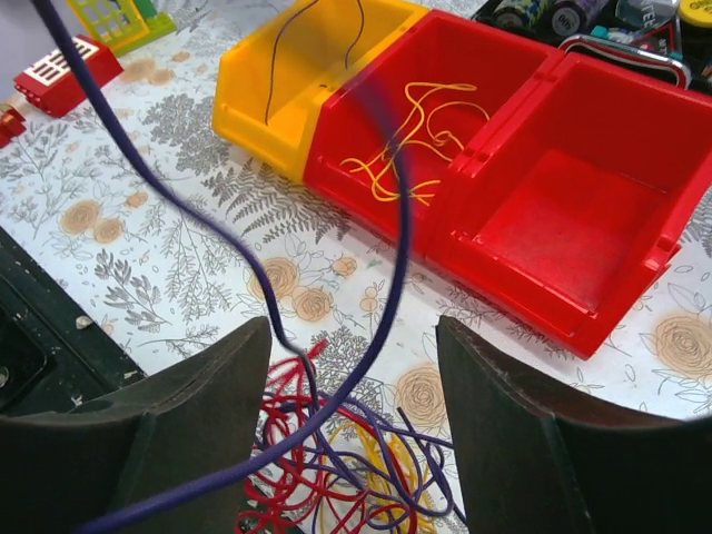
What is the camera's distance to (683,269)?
0.991 feet

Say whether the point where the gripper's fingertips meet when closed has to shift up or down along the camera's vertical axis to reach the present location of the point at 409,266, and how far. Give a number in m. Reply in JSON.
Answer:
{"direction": "up", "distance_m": 0.023}

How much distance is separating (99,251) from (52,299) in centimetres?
5.6

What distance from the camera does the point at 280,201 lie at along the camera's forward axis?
0.385 meters

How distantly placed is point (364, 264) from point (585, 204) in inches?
7.04

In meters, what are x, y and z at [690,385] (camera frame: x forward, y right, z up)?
(0.265, 0.205, -0.070)

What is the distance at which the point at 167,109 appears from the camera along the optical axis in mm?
475

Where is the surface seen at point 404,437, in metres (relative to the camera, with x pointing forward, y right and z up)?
(0.273, 0.030, -0.104)

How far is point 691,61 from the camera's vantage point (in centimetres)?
37.3

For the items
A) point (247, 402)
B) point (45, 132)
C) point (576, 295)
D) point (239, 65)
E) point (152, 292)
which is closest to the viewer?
point (247, 402)

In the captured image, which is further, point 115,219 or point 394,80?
point 115,219

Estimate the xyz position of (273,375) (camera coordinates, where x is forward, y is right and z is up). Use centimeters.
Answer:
(30.6, -5.8, -7.2)

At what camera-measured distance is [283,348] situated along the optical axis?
315 millimetres

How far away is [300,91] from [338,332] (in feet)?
0.861

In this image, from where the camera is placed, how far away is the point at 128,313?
1.143ft

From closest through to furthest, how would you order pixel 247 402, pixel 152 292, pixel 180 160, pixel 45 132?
pixel 247 402 → pixel 152 292 → pixel 180 160 → pixel 45 132

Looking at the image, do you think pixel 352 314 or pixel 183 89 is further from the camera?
pixel 183 89

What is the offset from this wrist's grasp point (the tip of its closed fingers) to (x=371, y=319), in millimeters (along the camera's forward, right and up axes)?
(167, 12, -15)

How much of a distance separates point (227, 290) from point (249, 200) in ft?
0.297

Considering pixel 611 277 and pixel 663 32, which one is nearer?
pixel 611 277

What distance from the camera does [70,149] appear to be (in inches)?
18.30

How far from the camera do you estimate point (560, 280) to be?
30.9 centimetres

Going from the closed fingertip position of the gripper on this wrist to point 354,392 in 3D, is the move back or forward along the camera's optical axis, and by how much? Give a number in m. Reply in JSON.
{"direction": "forward", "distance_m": 0.143}

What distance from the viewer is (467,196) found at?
276mm

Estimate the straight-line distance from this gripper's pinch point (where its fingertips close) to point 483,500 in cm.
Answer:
7.2

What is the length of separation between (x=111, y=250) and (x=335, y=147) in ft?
0.717

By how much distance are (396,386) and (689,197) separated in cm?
20.4
